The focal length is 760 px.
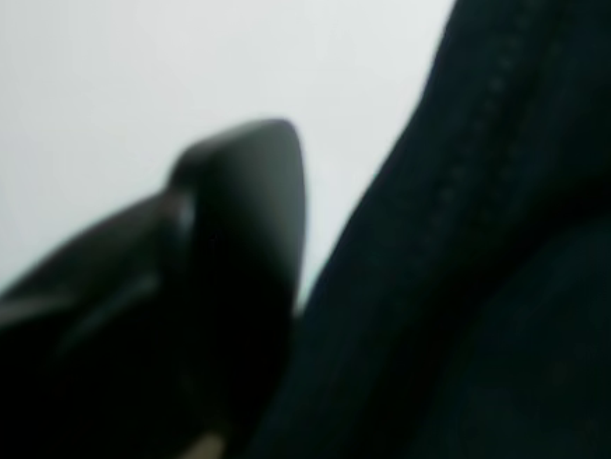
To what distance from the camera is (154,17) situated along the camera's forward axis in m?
0.147

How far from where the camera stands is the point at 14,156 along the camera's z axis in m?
0.157

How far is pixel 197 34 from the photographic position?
145mm

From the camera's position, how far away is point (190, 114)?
0.146 meters

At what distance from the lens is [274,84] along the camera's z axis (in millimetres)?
141

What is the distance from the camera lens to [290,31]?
140mm

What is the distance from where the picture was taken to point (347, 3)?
0.136 m
